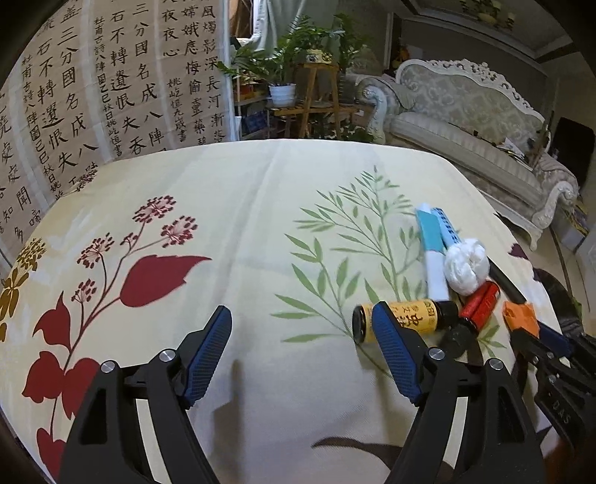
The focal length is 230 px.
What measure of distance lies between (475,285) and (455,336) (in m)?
0.043

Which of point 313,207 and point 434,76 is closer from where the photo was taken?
point 313,207

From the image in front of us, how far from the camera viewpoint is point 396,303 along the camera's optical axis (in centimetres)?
12.8

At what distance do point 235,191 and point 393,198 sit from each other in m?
0.179

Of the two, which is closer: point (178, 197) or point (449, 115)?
point (178, 197)

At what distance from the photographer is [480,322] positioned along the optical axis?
0.371 ft

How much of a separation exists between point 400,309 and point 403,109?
6.102ft

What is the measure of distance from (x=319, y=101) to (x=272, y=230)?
1318mm

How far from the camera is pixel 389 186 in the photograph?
0.852 feet

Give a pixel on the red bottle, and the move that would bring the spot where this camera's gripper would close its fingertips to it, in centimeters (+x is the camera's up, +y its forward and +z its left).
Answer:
(481,305), offset (-0.4, -1.0, -12.7)

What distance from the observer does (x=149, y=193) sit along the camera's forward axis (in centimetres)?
24.7

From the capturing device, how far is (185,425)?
0.139 feet

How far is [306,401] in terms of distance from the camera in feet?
0.346

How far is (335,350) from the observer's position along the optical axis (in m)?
0.128

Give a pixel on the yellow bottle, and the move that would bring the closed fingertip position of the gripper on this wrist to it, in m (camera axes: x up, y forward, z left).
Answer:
(410, 320), offset (-0.006, -0.013, -0.063)

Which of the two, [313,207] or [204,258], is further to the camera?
[313,207]

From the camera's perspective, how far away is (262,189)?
0.246m

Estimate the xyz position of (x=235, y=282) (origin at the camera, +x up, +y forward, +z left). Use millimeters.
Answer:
(-24, 160, 47)

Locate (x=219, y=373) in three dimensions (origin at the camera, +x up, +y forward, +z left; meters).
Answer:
(-0.073, 0.114, 0.048)
